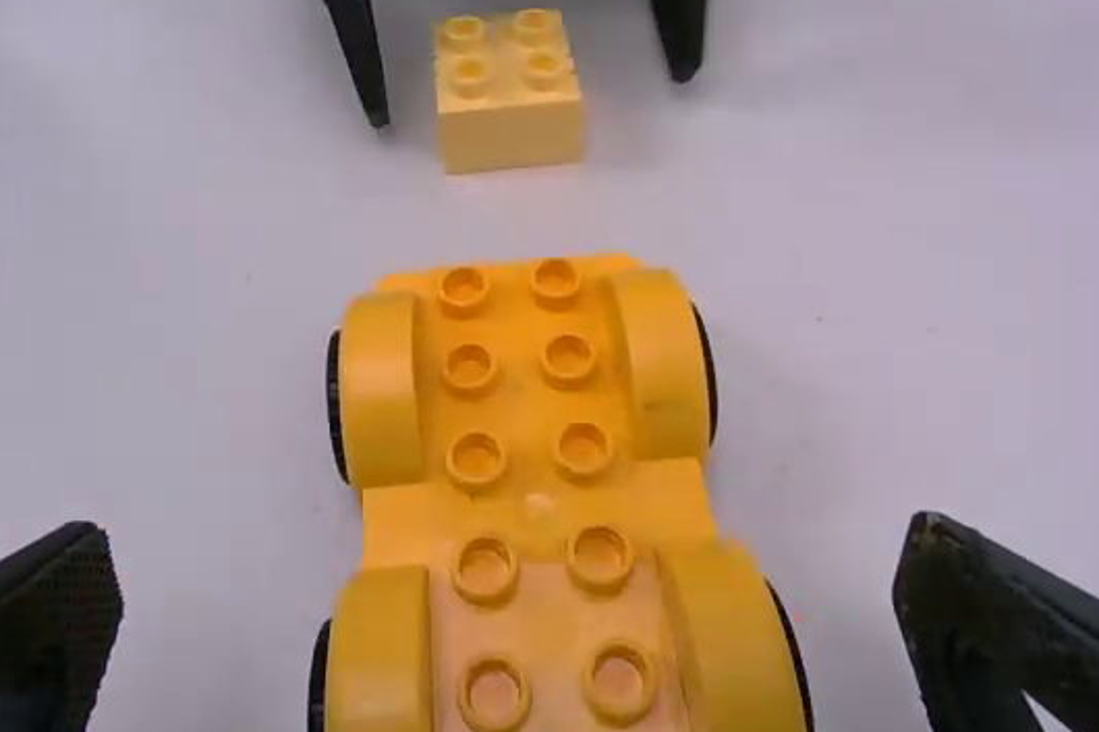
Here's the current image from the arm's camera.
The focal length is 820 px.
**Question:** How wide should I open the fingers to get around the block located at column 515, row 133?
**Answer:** Approximately 0.032 meters.

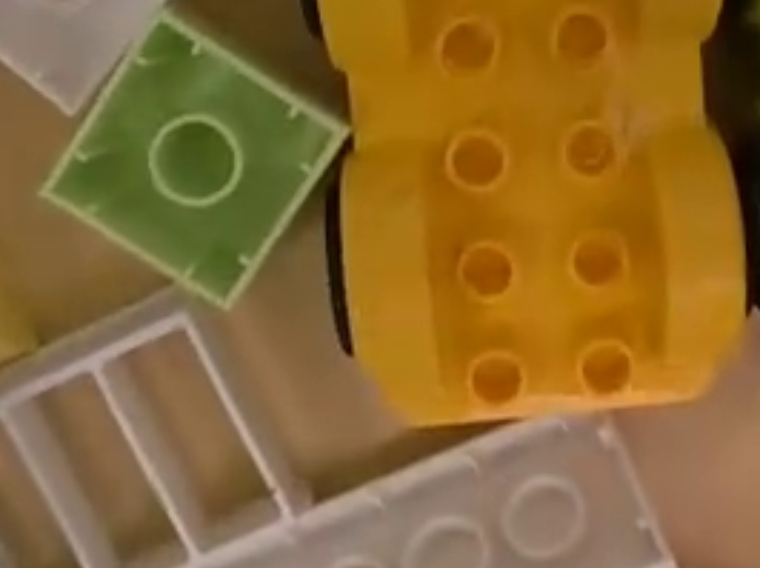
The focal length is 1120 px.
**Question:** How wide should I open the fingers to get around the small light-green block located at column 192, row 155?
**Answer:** Approximately 0.033 meters.

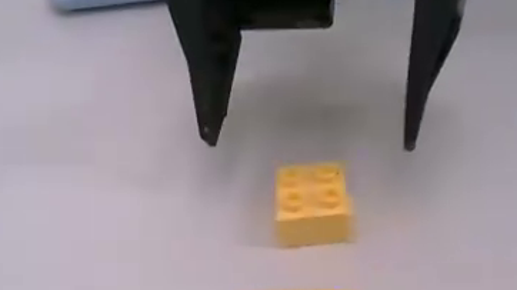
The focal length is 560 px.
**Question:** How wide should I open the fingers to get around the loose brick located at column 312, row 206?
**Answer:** Approximately 0.034 meters.

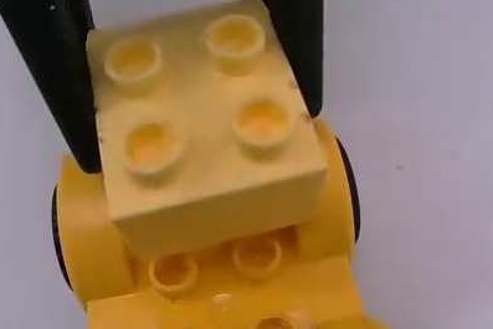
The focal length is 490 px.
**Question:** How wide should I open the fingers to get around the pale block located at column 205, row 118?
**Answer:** Approximately 0.032 meters.

